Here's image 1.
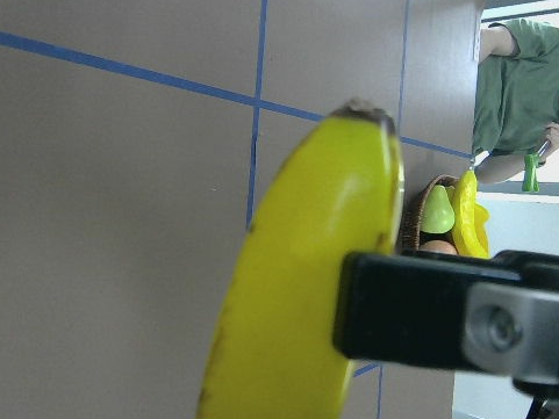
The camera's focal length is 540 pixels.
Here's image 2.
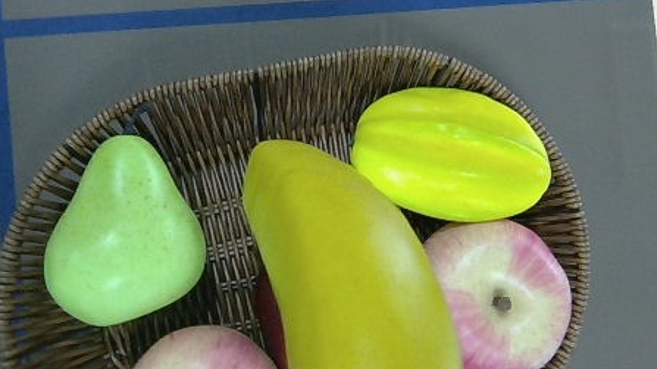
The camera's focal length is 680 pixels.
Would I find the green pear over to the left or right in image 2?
left
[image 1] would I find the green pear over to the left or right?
right
